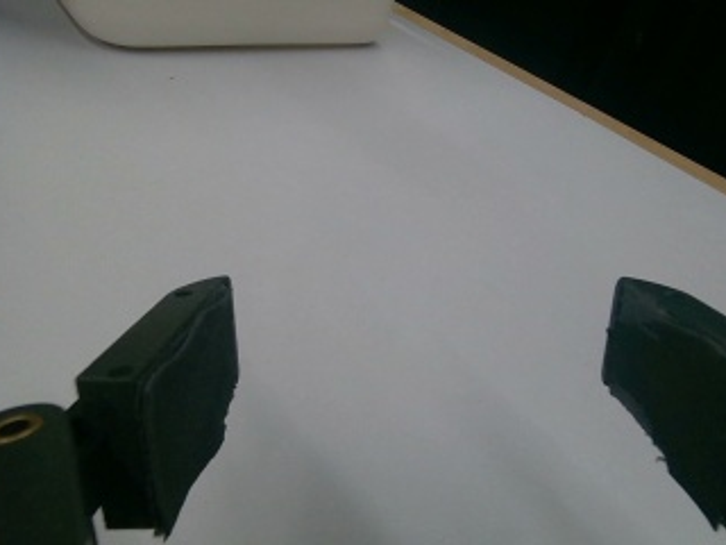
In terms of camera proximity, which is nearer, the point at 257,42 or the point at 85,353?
the point at 85,353

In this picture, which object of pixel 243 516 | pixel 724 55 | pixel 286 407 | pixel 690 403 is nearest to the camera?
pixel 690 403

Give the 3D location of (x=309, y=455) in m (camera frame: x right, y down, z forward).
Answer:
(-0.015, 0.052, 0.142)

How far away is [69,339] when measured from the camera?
15.5 centimetres

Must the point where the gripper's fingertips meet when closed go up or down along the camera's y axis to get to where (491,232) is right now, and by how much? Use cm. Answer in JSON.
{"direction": "up", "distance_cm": 2.6}

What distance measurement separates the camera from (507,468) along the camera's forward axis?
0.495ft

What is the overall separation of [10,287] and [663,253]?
0.986ft

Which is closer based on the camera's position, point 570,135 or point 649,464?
point 649,464

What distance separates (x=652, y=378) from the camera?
0.081 metres

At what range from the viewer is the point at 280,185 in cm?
24.2

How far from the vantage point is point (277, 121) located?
0.953 ft

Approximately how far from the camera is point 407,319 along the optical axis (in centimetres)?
19.0

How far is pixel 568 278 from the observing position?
9.12 inches

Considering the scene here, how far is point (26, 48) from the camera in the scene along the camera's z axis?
296mm

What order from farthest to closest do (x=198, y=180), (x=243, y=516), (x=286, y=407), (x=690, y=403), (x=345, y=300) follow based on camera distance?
(x=198, y=180) > (x=345, y=300) > (x=286, y=407) > (x=243, y=516) > (x=690, y=403)

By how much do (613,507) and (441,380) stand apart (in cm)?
6.5

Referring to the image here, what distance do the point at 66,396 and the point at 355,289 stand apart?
0.334ft

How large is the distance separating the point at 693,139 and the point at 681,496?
5.244 feet

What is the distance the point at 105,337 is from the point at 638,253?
254mm

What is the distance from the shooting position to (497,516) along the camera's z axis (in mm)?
139

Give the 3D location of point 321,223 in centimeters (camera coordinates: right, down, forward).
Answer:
(-1.9, -2.2, 22.5)

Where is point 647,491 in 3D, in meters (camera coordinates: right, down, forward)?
(0.091, 0.070, 0.154)

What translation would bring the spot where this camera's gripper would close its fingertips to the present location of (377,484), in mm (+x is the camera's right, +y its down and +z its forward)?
(-8, 54, 27)

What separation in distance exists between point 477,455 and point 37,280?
0.515 feet

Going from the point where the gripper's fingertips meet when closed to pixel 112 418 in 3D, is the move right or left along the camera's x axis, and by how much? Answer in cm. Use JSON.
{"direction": "left", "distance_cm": 4.5}

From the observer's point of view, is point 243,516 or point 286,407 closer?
point 243,516

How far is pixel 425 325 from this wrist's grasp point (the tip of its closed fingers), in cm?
8.0
